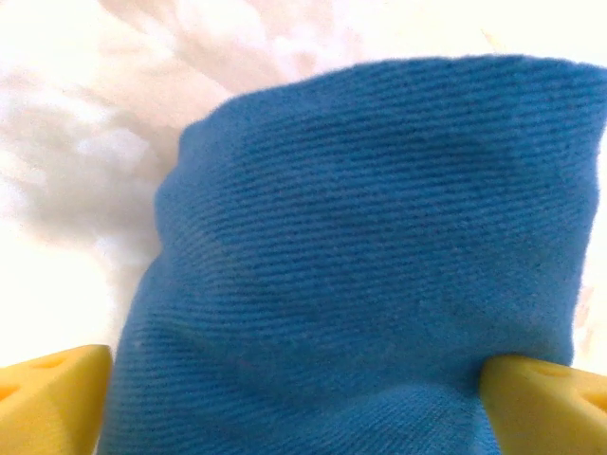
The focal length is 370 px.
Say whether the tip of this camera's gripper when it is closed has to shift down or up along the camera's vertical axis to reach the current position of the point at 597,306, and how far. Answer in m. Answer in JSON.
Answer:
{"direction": "down", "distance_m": 0.031}

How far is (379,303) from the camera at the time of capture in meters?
0.073

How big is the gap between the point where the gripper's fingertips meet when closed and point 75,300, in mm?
84

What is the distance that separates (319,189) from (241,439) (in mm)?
53

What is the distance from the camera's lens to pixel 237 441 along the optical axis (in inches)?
2.99

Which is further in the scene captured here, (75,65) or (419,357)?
(75,65)

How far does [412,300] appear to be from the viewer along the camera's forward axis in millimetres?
74

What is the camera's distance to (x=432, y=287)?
0.241 feet

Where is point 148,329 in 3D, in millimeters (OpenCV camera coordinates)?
(-32, 21, 80)

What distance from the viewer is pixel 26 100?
11.0 centimetres

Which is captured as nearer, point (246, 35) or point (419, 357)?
point (419, 357)

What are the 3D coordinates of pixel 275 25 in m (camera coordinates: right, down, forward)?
(-0.008, -0.078, 0.140)

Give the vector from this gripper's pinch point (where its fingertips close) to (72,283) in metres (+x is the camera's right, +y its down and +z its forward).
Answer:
(-0.077, -0.016, 0.032)

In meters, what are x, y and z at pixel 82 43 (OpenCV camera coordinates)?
(-0.066, -0.058, 0.114)

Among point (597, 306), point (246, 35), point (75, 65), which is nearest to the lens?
point (75, 65)

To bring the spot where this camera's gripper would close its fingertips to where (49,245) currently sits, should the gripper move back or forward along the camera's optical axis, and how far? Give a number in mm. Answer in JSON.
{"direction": "forward", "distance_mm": 27}

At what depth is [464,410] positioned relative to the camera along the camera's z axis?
93 mm

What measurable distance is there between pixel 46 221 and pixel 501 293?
131mm

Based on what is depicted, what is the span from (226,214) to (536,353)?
78 mm

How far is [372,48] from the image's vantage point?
0.162 m

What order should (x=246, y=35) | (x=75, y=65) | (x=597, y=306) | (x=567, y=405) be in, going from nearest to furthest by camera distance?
1. (x=567, y=405)
2. (x=75, y=65)
3. (x=246, y=35)
4. (x=597, y=306)

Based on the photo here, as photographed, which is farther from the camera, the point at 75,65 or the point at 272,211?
the point at 75,65

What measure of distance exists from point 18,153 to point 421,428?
5.34 inches

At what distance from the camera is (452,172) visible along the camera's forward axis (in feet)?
0.224

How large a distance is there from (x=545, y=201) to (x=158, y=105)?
0.383ft

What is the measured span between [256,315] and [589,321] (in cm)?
35.7

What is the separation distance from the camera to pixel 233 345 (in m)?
0.072
